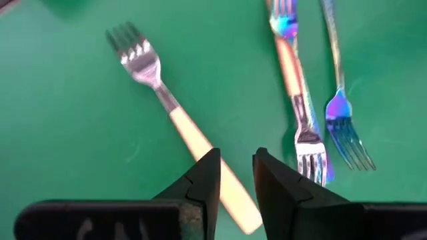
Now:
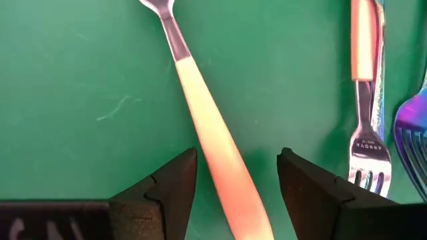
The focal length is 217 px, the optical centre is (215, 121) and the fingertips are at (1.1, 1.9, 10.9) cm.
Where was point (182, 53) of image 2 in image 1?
[173, 105]
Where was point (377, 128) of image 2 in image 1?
[312, 124]
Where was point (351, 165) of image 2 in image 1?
[298, 154]
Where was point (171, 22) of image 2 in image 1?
[161, 88]
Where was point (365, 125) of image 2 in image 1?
[303, 124]
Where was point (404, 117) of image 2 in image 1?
[331, 112]
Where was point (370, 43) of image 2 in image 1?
[293, 70]
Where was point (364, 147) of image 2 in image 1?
[305, 139]
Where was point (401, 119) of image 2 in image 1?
[329, 114]
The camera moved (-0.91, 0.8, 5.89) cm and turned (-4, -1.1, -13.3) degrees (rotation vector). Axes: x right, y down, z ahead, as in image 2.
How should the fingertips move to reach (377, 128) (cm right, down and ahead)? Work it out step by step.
Same point in image 1: (312, 124)
Lens distortion: small
Corrected for the turn = (312, 124) rotated by (4, 1.1, 13.3) degrees = (315, 132)
Parallax in x = 315 - 377 = -62 px
Pixels from centre = 315 - 215 = 100 px
Depth = (focal length * move right - pixels from centre * move ahead) / parallax = (217 * (-0.91) - 100 * 5.89) / (-62) = (-197.47 - 589) / (-62) = -786.47 / (-62) = 12.7 cm
Right of the camera = (x - centre x) * depth / focal length = (377 - 215) * 12.7 / 217 = 9.5 cm
Down from the camera = (y - centre y) * depth / focal length = (128 - 121) * 12.7 / 217 = 0.4 cm
From the fingertips = (right, down, depth) - fingertips = (9.5, 0.4, 12.7) - (1.1, 1.9, 10.9) = (8.4, -1.5, 1.8) cm
Between the fingers? no
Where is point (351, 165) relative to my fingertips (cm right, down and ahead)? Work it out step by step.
Same point in image 1: (298, 154)
Lens distortion: small
Corrected for the turn = (298, 154) rotated by (4, 1.1, 13.3) degrees = (294, 158)
Parallax in x = 294 - 351 = -57 px
Pixels from centre = 294 - 215 = 79 px
Depth = (focal length * move right - pixels from centre * move ahead) / parallax = (217 * (-0.91) - 79 * 5.89) / (-57) = (-197.47 - 465.31) / (-57) = -662.78 / (-57) = 11.6 cm
Right of the camera = (x - centre x) * depth / focal length = (351 - 215) * 11.6 / 217 = 7.3 cm
Down from the camera = (y - centre y) * depth / focal length = (165 - 121) * 11.6 / 217 = 2.4 cm
From the fingertips = (right, down, depth) - fingertips = (7.3, 2.4, 11.6) - (1.1, 1.9, 10.9) = (6.2, 0.5, 0.7) cm
Between the fingers? no
